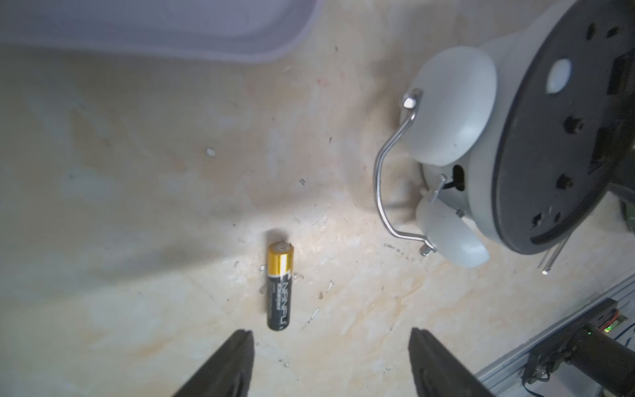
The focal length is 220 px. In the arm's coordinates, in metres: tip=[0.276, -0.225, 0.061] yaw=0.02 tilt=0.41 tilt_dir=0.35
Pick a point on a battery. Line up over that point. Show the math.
Battery: at (281, 250)
Spot straight below the gripper: (295, 271)
Error right in the picture ≈ -0.009 m
Error up in the picture ≈ 0.021 m
Picture right, in the arm's axes = (cos(yaw), sin(yaw)) = (cos(0.02), sin(0.02)) = (1.000, 0.020)
Picture up, in the arm's axes = (-sin(yaw), cos(yaw)) = (-0.020, 1.000)
Move = error right · picture right + error up · picture up = -0.009 · (1.000, 0.020) + 0.021 · (-0.020, 1.000) = (-0.009, 0.021) m
New position = tip + move = (0.276, -0.225) + (-0.009, 0.021) = (0.267, -0.204) m
Distance to move = √((-0.009)² + 0.021²) = 0.023 m
Lined up before the move (within 0.02 m)? 0.023 ≥ 0.02, so no
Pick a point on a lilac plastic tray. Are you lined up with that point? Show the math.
Lilac plastic tray: at (236, 30)
Spot straight below the gripper: (295, 271)
Error right in the picture ≈ -0.019 m
Error up in the picture ≈ 0.111 m
Picture right, in the arm's axes = (cos(yaw), sin(yaw)) = (cos(0.02), sin(0.02)) = (1.000, 0.020)
Picture up, in the arm's axes = (-sin(yaw), cos(yaw)) = (-0.020, 1.000)
Move = error right · picture right + error up · picture up = -0.019 · (1.000, 0.020) + 0.111 · (-0.020, 1.000) = (-0.021, 0.111) m
New position = tip + move = (0.276, -0.225) + (-0.021, 0.111) = (0.255, -0.114) m
Distance to move = √((-0.021)² + 0.111²) = 0.113 m
Lined up (within 0.02 m)? 0.113 ≥ 0.02, so no
